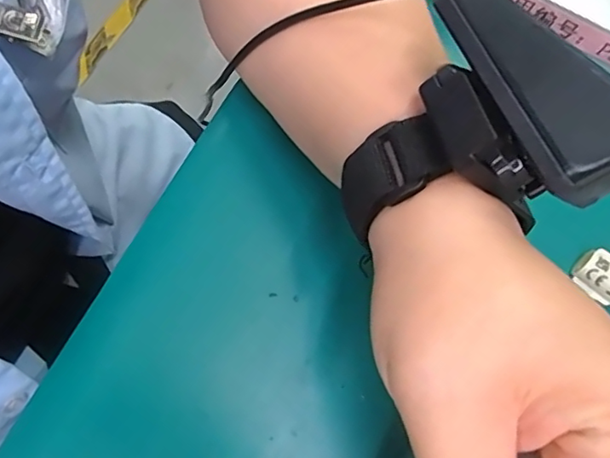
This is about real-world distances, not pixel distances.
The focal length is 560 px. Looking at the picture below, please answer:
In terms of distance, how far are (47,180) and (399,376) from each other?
18.1 cm

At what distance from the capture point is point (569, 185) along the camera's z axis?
146 mm

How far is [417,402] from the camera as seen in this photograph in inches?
5.68

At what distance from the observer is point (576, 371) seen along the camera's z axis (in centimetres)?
13.3

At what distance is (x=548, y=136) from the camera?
0.485 feet

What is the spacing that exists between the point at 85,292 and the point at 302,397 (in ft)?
0.679

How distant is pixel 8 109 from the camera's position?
210 millimetres

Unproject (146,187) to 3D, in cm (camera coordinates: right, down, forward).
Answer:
(-13.2, -3.4, 45.4)

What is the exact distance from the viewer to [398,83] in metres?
0.190

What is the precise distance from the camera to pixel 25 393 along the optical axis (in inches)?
10.35

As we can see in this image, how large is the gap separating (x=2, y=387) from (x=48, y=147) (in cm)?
11.4

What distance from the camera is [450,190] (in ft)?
0.551

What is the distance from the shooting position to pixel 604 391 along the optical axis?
0.426ft

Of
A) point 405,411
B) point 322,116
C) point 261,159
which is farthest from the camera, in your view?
point 261,159

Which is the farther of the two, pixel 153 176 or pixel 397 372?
pixel 153 176

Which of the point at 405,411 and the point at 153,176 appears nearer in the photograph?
the point at 405,411

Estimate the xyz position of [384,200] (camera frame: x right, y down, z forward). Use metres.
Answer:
(0.024, -0.009, 0.177)

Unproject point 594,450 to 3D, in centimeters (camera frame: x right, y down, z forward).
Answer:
(6.2, 4.8, 12.6)

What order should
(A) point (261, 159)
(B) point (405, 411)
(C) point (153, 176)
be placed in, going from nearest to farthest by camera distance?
(B) point (405, 411) → (A) point (261, 159) → (C) point (153, 176)

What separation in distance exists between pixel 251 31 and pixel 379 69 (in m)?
0.066

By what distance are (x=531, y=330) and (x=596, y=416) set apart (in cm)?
2.2
